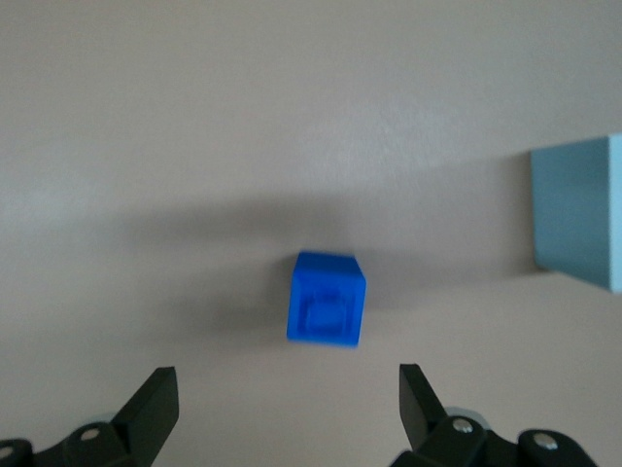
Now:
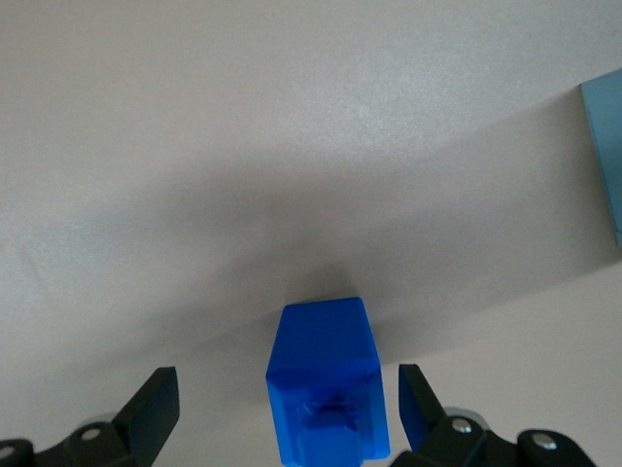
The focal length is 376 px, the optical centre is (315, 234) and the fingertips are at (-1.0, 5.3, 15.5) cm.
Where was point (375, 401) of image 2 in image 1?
[358, 303]
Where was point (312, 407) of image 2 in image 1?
[319, 296]
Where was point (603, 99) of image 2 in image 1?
[544, 164]
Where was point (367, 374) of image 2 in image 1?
[357, 284]
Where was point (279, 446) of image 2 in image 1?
[288, 325]
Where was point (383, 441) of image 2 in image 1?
[356, 335]
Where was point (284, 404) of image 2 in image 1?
[301, 291]
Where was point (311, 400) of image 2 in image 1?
[319, 292]
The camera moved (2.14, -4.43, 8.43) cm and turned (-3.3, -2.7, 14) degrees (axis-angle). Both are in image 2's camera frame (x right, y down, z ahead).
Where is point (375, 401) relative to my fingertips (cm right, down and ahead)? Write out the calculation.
Same point in image 1: (358, 303)
Lens distortion: small
Corrected for the turn = (358, 303) rotated by (3.3, 2.7, -14) degrees = (388, 267)
Parallax in y = 267 - 401 = -134 px
Pixels from centre = 267 - 234 = 33 px
Depth = (focal length * move down - pixels from centre * move ahead) / parallax = (376 * (-4.43) - 33 * 8.43) / (-134) = (-1665.68 - 278.19) / (-134) = -1943.87 / (-134) = 14.5 cm
Right of the camera = (x - centre x) * depth / focal length = (375 - 315) * 14.5 / 376 = 2.3 cm
Down from the camera = (y - centre y) * depth / focal length = (401 - 234) * 14.5 / 376 = 6.4 cm
From the fingertips = (right, down, depth) - fingertips = (2.3, 6.4, 14.5) - (-1.0, 5.3, 15.5) = (3.3, 1.1, -1.0) cm
Would the fingertips close on that exact spot? maybe
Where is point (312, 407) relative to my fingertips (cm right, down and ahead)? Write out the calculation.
Same point in image 1: (319, 296)
Lens distortion: small
Corrected for the turn = (319, 296) rotated by (3.3, 2.7, -14) degrees = (349, 269)
Parallax in y = 269 - 407 = -138 px
Pixels from centre = 269 - 234 = 35 px
Depth = (focal length * move down - pixels from centre * move ahead) / parallax = (376 * (-4.43) - 35 * 8.43) / (-138) = (-1665.68 - 295.05) / (-138) = -1960.73 / (-138) = 14.2 cm
Right of the camera = (x - centre x) * depth / focal length = (312 - 315) * 14.2 / 376 = -0.1 cm
Down from the camera = (y - centre y) * depth / focal length = (407 - 234) * 14.2 / 376 = 6.5 cm
From the fingertips = (right, down, depth) - fingertips = (-0.1, 6.5, 14.2) - (-1.0, 5.3, 15.5) = (0.9, 1.2, -1.3) cm
Would the fingertips close on that exact spot? maybe
